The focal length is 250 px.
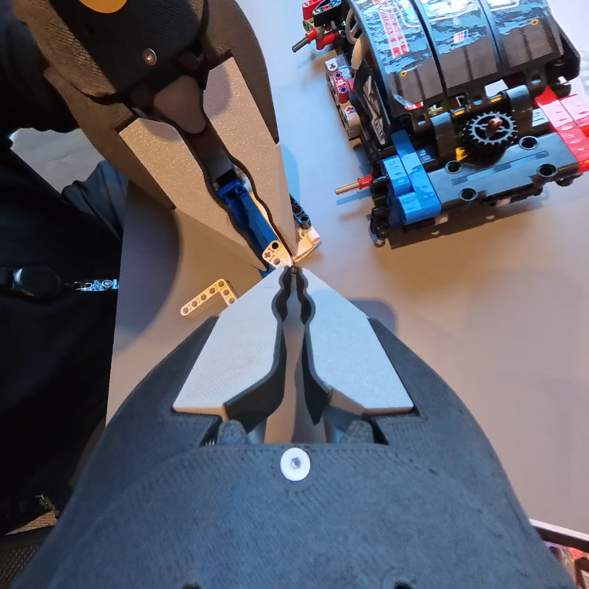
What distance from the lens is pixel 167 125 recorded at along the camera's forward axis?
12.1 cm

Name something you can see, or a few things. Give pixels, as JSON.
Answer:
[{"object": "tiny dark pin", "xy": [294, 270]}]

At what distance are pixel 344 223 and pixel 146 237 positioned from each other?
169mm

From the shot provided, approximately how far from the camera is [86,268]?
0.267m

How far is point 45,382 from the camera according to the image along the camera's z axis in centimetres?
22.9

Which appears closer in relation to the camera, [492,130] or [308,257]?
[492,130]

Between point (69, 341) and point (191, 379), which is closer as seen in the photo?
point (191, 379)

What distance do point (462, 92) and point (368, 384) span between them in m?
0.140

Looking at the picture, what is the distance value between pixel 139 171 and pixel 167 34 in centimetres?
5.9

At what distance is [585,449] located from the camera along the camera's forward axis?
0.115 meters

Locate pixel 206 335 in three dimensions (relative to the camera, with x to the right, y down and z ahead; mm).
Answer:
(-31, 14, 87)

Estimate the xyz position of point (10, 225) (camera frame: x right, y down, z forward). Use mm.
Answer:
(-266, -65, 232)

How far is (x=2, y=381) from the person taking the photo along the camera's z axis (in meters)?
0.203

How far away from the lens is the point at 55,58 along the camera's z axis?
0.104m

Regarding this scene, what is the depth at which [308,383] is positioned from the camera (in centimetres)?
7.8

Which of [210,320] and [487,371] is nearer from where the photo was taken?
[210,320]

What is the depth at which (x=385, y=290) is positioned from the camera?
15.7cm

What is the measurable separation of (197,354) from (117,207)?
1.349ft
